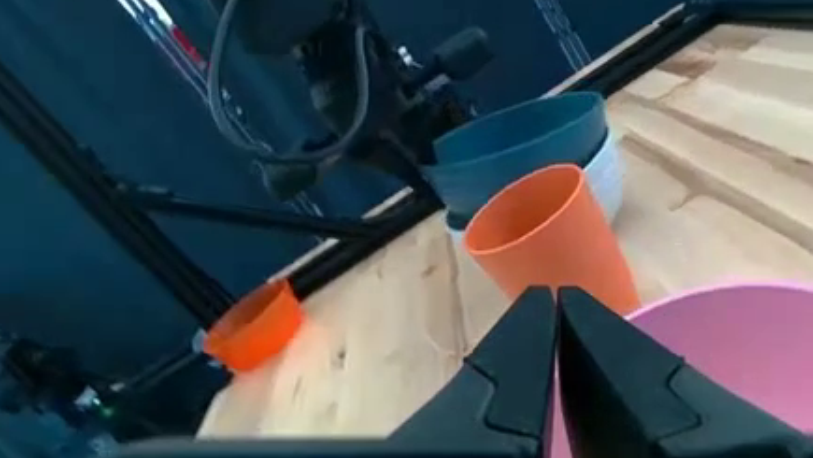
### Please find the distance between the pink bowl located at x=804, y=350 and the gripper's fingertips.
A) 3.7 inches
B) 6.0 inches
B

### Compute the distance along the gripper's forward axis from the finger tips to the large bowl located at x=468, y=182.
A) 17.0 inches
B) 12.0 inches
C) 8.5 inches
B

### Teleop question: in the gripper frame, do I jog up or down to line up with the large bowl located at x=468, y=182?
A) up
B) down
B

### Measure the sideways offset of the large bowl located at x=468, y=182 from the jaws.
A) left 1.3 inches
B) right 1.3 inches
A

